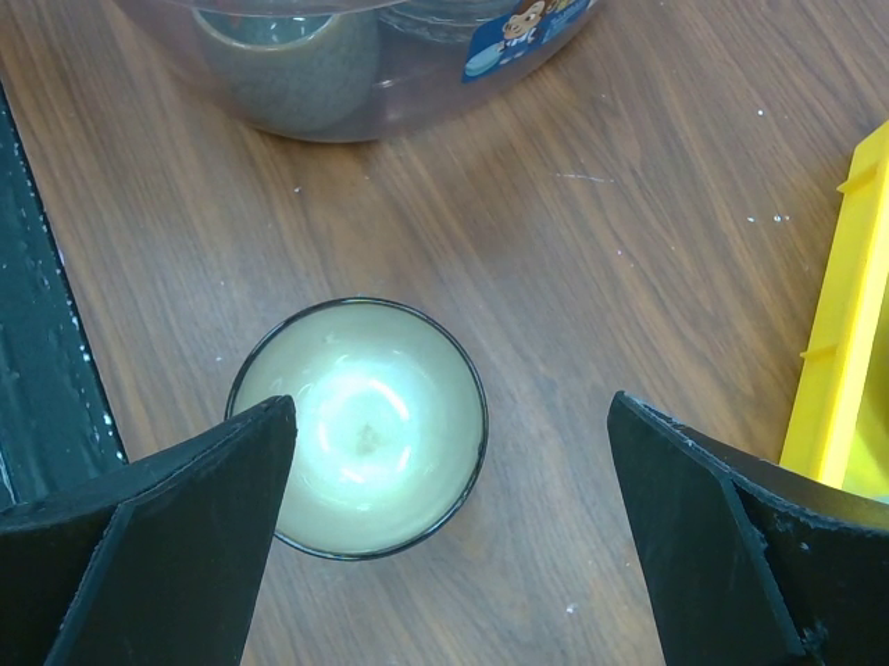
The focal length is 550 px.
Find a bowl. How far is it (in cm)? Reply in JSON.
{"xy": [386, 391], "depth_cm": 32.7}
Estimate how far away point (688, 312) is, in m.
0.359
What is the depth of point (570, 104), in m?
0.386
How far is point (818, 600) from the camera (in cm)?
6.4
